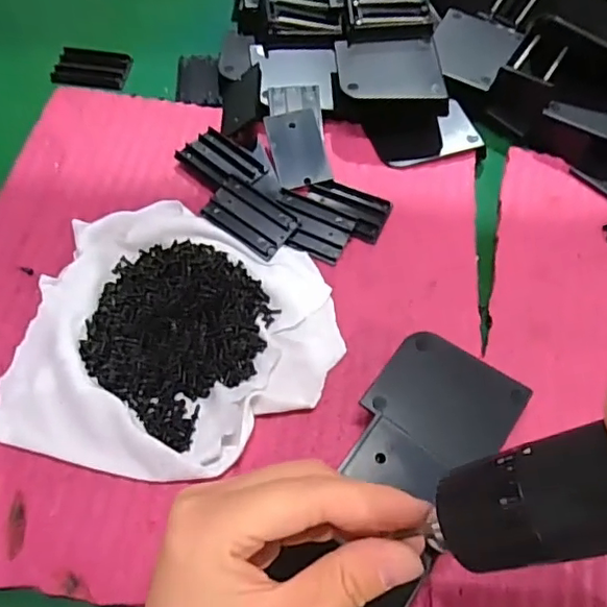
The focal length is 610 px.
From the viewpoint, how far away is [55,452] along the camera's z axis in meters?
0.31

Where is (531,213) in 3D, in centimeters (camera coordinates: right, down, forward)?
(15.3, -6.0, 40.7)

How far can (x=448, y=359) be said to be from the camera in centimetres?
32.5

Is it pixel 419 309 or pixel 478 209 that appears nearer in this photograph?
pixel 419 309

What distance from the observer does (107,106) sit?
0.44 meters

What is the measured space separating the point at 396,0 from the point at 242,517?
389mm

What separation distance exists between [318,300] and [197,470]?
0.397 ft

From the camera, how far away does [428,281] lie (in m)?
0.38

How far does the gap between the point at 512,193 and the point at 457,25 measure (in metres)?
0.14

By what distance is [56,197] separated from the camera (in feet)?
1.30

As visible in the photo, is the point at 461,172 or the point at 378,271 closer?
the point at 378,271

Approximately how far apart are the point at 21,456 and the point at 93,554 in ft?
0.21

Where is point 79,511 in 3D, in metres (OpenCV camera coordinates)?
(-0.112, 0.104, 0.304)

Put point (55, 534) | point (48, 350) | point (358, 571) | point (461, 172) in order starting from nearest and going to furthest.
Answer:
point (358, 571) → point (55, 534) → point (48, 350) → point (461, 172)

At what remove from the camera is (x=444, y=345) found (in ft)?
1.07

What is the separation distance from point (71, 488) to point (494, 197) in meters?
0.32

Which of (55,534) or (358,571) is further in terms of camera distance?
(55,534)

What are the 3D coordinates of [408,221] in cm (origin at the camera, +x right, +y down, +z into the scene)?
(6.8, -5.3, 39.6)

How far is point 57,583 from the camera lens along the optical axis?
286 millimetres

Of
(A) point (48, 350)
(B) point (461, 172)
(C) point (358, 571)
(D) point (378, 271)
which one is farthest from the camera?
(B) point (461, 172)

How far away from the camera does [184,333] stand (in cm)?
34.0

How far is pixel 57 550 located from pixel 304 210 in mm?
233

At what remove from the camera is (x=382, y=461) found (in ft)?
0.95
